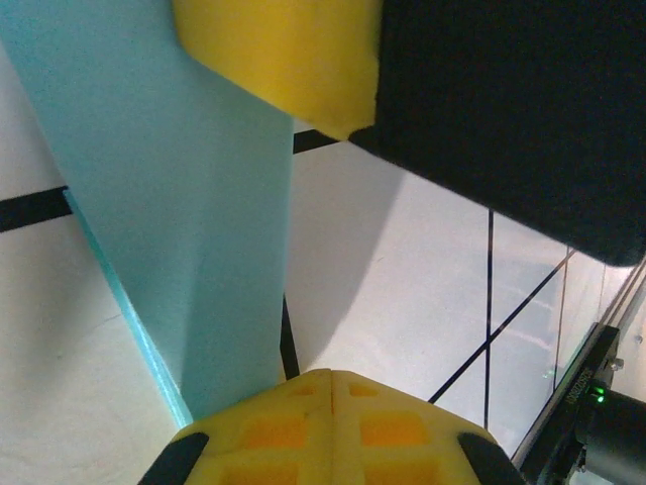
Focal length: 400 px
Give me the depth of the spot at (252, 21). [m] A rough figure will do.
About 0.05 metres from the camera.
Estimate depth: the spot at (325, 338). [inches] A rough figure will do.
Its depth is about 4 inches.
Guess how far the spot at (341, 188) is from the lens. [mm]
I'd say 94 millimetres.
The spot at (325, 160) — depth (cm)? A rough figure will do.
Roughly 9 centimetres from the viewpoint.
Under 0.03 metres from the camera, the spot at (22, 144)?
no
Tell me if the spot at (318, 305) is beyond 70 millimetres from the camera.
yes
